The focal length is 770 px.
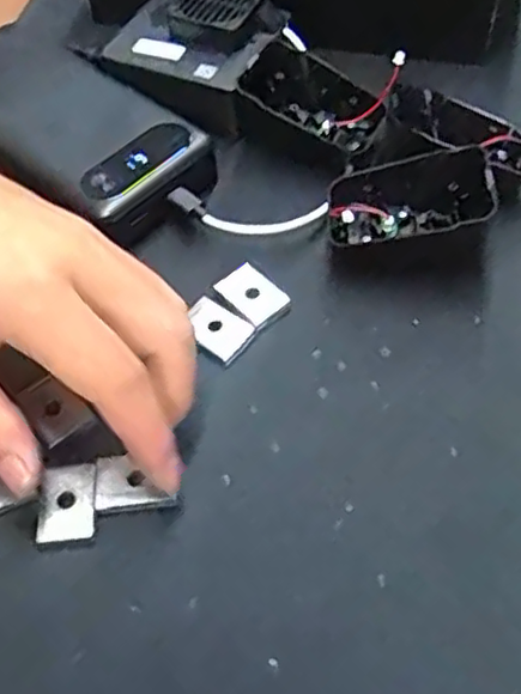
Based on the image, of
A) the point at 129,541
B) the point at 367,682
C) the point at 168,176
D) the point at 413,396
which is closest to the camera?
the point at 367,682

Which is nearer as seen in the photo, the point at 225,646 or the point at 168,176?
the point at 225,646

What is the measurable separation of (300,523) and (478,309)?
0.12 metres

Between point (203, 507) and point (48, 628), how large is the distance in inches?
2.46

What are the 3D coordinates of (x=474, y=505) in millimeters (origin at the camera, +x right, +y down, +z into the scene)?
(75, 55, 274)

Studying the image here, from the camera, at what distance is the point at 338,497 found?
0.28m

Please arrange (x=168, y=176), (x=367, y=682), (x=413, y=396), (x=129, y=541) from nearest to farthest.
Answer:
(x=367, y=682) < (x=129, y=541) < (x=413, y=396) < (x=168, y=176)

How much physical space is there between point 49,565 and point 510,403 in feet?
0.58

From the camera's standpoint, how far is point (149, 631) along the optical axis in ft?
0.84

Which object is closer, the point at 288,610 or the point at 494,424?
the point at 288,610

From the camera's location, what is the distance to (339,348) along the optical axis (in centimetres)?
31.2

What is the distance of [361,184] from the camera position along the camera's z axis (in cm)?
33.8

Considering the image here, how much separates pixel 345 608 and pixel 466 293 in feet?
0.46

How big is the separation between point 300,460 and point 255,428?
0.069 feet

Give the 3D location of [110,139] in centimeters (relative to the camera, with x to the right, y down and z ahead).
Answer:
(-6.9, -9.6, 35.3)

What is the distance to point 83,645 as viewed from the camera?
0.25 m

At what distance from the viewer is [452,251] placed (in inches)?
13.13

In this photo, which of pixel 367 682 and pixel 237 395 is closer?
pixel 367 682

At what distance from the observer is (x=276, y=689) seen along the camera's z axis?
245 mm

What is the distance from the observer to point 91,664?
25.1cm

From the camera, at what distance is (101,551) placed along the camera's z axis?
271 mm

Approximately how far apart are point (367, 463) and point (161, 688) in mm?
102

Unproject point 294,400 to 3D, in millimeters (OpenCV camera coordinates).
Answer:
(13, 20, 301)
